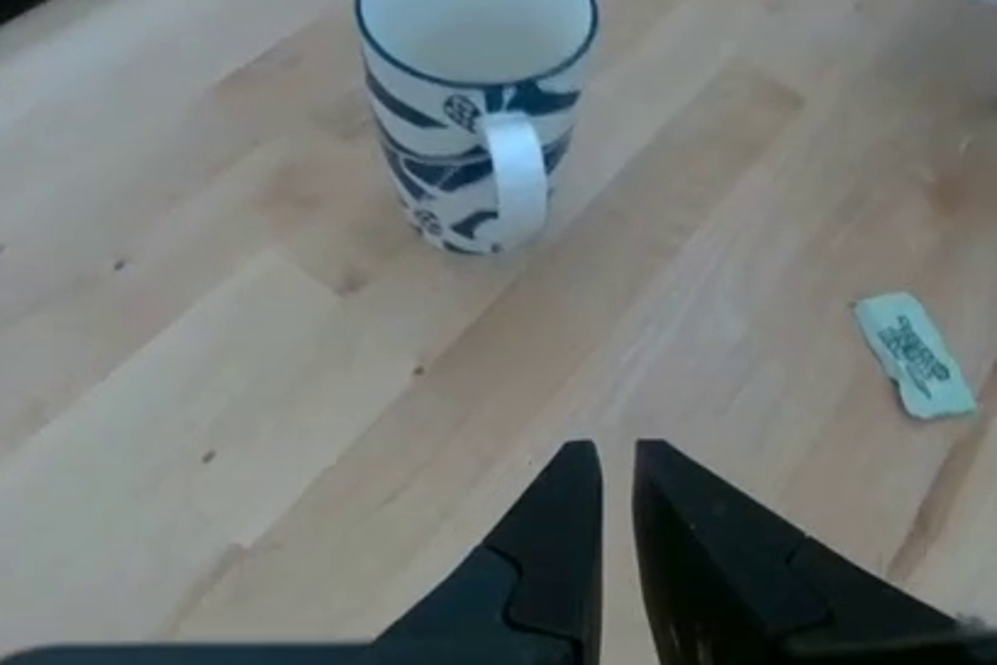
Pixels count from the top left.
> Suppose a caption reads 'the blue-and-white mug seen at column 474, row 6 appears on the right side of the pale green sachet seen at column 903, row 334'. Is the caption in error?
Yes.
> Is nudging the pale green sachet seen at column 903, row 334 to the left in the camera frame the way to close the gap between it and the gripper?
Yes.
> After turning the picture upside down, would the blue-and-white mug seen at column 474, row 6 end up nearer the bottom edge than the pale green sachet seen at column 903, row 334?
Yes.
